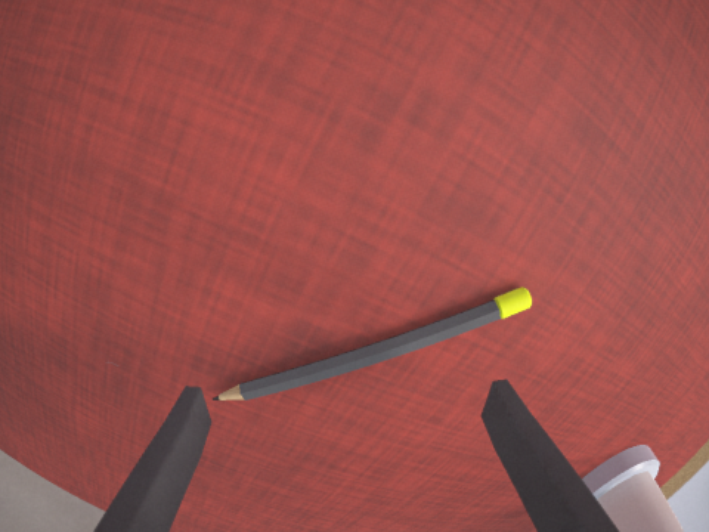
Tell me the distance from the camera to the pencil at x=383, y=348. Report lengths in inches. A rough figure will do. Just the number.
6
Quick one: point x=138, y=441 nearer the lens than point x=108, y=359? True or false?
false
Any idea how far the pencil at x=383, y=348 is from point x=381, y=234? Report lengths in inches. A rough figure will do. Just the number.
2
